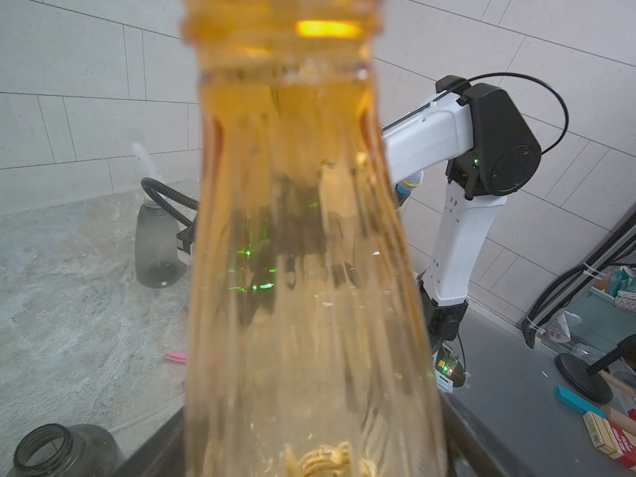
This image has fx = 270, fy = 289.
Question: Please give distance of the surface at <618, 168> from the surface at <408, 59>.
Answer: Somewhere around 50cm.

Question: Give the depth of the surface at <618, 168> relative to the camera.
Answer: Looks like 55cm.

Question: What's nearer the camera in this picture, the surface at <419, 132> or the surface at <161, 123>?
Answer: It looks like the surface at <419, 132> is nearer.

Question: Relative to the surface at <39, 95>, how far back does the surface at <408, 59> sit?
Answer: Something like 17cm.

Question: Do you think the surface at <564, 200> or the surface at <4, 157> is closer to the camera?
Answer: The nearer one is the surface at <4, 157>.

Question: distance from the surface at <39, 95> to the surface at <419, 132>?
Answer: Roughly 66cm in a straight line.

